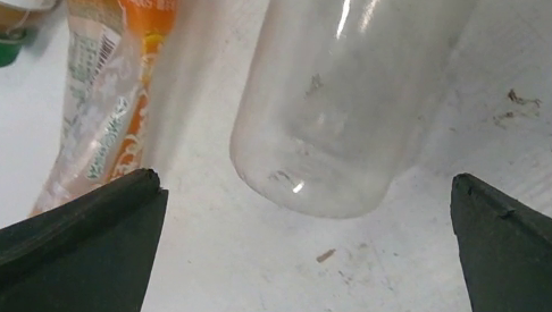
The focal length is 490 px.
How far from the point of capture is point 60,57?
298 millimetres

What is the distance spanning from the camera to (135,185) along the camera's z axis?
132mm

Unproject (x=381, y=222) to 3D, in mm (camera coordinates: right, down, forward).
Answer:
(54, 34, 250)

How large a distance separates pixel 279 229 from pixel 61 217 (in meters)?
0.175

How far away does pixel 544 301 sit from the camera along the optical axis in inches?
3.28

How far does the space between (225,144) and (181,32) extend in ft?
0.212

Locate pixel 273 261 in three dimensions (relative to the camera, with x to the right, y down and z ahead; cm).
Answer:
(-0.1, 5.9, 28.0)

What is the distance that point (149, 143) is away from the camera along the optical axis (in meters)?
0.291

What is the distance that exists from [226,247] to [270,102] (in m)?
0.123

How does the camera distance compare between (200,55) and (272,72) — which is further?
(200,55)

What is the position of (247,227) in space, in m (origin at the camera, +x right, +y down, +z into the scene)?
(-0.015, 0.040, 0.281)

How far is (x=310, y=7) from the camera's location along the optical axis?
0.180 metres

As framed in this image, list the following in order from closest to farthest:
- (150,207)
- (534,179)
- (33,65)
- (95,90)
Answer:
(150,207), (534,179), (95,90), (33,65)

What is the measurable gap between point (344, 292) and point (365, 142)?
10.4cm

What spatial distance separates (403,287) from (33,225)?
0.197 m

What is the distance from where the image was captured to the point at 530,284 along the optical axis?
89mm

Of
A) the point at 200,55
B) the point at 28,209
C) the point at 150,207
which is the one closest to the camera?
the point at 150,207

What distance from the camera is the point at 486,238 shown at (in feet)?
0.370

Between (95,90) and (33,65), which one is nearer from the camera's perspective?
(95,90)

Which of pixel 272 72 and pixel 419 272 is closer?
pixel 272 72

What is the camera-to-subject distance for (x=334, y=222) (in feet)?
0.852

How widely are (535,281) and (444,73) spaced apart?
0.148 meters

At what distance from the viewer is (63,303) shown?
99 millimetres
